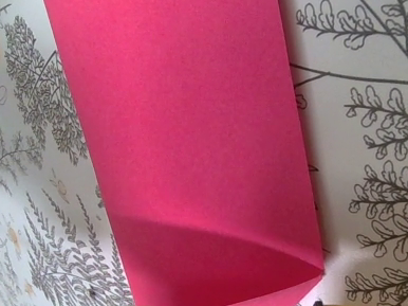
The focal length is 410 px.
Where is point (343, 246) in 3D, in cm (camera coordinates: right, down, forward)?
(3.1, 2.1, 8.9)

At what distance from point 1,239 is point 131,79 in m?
0.265

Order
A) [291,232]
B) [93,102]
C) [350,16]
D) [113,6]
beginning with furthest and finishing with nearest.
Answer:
[93,102]
[113,6]
[291,232]
[350,16]

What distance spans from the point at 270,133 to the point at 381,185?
0.086ft

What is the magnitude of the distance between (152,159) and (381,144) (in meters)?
0.071

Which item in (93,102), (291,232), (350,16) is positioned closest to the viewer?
(350,16)

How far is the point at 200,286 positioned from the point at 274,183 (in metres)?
0.052

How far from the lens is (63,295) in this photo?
0.829 ft

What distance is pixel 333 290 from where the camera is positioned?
3.71 inches

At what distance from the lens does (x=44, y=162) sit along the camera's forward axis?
0.210 meters

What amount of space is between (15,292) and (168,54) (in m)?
0.321

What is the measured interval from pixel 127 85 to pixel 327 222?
7.1cm

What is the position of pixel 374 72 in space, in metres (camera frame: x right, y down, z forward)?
(0.031, -0.015, 0.073)

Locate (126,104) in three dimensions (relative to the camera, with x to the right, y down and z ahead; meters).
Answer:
(-0.024, -0.015, 0.129)

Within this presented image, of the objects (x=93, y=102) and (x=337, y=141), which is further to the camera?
(x=93, y=102)

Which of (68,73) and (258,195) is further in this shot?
(68,73)

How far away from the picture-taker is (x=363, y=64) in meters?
0.074

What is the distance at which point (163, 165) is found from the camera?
124 millimetres

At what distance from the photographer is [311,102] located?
0.085m

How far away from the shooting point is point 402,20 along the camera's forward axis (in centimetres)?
6.7

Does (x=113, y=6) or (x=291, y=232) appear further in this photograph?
(x=113, y=6)

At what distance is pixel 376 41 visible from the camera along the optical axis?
0.071 meters

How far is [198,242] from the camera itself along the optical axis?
0.123 metres
